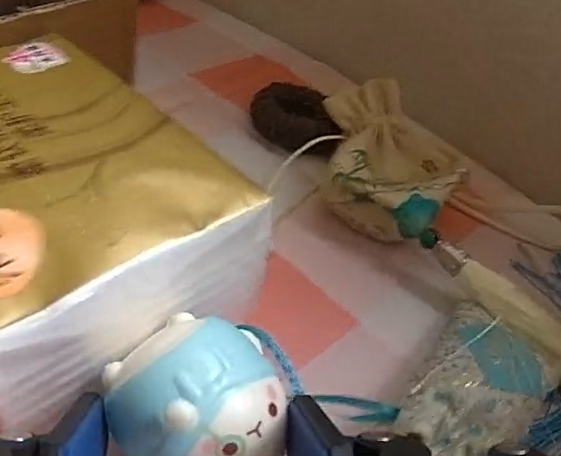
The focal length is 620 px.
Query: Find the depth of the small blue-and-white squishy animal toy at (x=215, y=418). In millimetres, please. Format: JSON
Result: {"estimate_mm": 137}
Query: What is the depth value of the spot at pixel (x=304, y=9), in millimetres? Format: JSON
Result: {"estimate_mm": 370}
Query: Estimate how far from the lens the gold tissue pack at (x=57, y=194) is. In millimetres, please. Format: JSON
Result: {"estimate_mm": 160}
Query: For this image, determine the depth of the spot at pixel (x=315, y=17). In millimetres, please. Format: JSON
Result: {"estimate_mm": 368}
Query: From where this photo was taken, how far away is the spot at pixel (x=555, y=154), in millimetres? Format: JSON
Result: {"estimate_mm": 297}
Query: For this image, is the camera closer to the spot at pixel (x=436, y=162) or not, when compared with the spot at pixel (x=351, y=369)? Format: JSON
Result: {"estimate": false}
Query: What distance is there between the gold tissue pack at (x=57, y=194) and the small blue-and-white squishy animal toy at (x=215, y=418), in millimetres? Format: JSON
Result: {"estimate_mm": 73}
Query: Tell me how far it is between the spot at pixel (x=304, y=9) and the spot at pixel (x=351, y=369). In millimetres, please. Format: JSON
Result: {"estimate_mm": 245}
